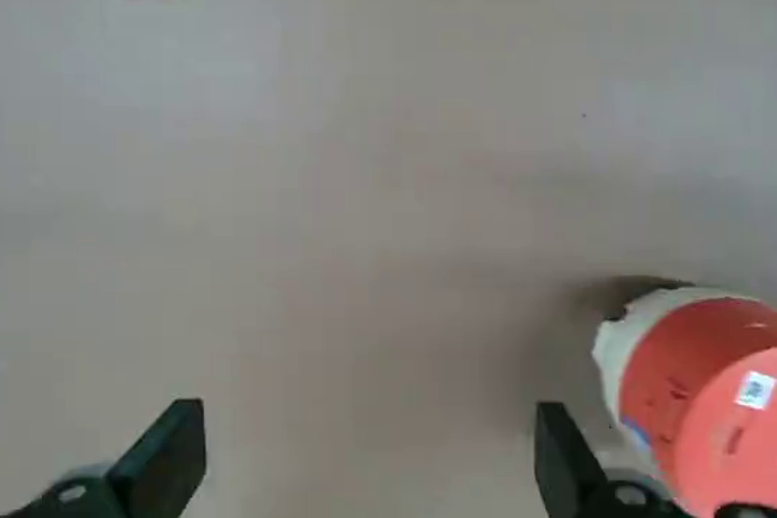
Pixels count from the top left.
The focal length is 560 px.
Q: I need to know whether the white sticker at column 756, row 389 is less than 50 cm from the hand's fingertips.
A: Yep.
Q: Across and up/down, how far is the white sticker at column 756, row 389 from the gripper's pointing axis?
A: 26.2 cm right / 9.9 cm down.
